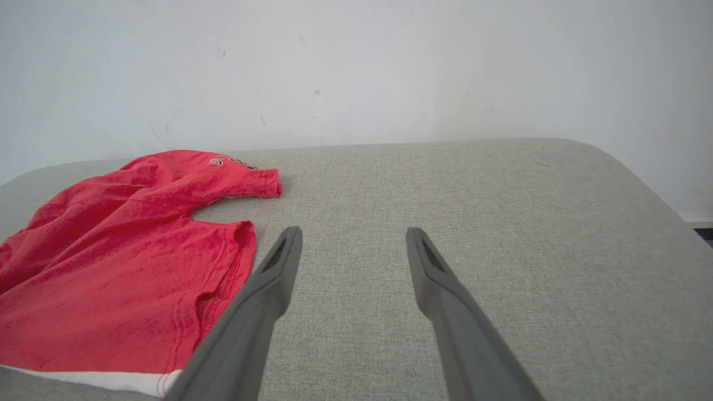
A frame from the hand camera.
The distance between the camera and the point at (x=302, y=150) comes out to forty-four centimetres.
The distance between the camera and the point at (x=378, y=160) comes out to thirty-eight centimetres.
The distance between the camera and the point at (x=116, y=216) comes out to twenty-seven centimetres.
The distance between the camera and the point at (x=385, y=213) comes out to twenty-nine centimetres.
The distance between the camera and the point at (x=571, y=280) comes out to twenty-one centimetres.
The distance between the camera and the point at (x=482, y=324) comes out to six centimetres.
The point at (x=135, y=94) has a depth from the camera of fifty-four centimetres.
